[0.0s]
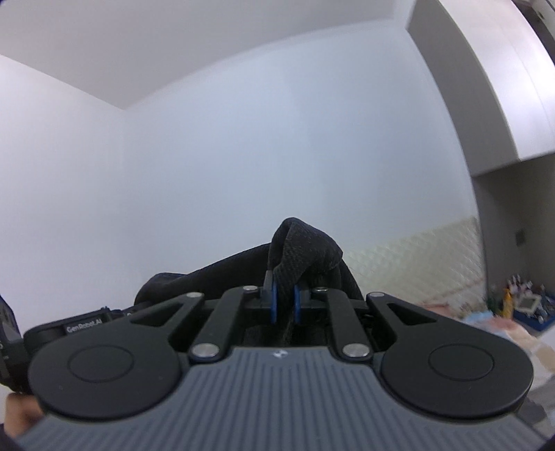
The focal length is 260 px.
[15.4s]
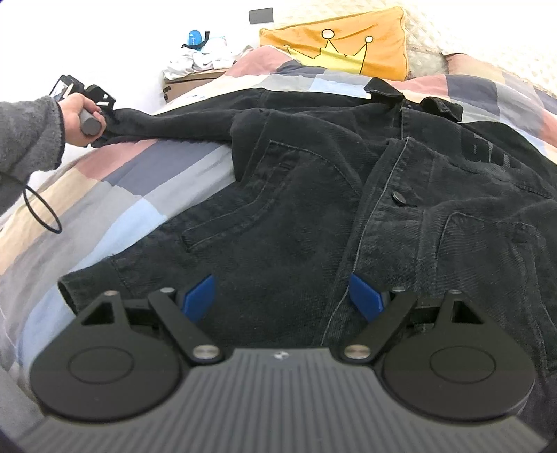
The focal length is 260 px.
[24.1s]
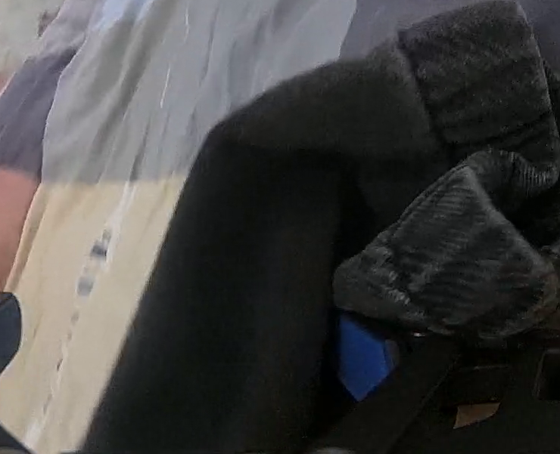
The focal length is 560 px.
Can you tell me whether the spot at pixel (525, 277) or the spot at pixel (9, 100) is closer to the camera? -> The spot at pixel (525, 277) is nearer.
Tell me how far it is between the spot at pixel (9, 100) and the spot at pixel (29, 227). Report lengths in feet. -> My estimate is 0.6 ft.
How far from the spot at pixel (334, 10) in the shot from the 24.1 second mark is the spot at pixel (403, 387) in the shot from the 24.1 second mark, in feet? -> They're about 0.5 ft apart.
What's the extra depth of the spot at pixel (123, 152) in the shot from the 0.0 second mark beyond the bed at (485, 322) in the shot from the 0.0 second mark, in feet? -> That's about 2.9 ft.
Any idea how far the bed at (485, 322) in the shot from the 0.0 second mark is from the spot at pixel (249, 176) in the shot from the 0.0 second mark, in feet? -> About 4.9 ft apart.
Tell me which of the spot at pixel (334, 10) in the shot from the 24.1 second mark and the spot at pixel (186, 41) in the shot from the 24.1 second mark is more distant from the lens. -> The spot at pixel (186, 41) in the shot from the 24.1 second mark is farther.
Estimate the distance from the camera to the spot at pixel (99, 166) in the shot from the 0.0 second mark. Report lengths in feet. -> Approximately 4.8 ft.
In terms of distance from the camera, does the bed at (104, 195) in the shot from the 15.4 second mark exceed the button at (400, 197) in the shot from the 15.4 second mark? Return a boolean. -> true
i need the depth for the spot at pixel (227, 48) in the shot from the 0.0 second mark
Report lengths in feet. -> 4.6 ft, roughly.
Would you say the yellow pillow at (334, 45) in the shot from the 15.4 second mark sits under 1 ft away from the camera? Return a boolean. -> false
